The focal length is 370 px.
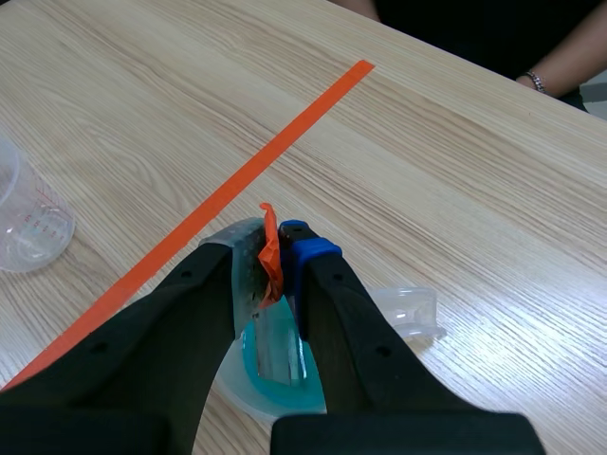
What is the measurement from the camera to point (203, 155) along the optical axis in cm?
37.3

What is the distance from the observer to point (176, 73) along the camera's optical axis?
434 mm

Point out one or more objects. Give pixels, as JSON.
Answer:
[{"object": "orange tag", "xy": [268, 242]}, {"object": "beaker", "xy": [402, 311]}, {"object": "grey strip", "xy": [275, 343]}]

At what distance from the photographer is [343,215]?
329 mm

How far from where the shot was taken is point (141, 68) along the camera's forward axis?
17.41 inches

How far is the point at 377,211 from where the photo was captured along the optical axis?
328 mm

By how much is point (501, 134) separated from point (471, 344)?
0.205 meters

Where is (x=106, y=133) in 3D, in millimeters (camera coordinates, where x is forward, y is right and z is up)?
(399, -220, 101)

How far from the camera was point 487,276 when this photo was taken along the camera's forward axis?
0.294m

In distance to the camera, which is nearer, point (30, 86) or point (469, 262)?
point (469, 262)

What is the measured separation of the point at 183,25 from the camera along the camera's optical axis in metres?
0.475

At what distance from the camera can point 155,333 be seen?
0.069 meters

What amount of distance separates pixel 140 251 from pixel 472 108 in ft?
1.142

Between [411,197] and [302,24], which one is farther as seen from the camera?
[302,24]

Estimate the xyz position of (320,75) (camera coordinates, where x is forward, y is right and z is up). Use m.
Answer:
(0.411, 0.012, 0.167)

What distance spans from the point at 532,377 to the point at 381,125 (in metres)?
0.252

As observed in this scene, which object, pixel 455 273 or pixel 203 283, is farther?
pixel 455 273

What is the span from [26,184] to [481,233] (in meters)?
0.360
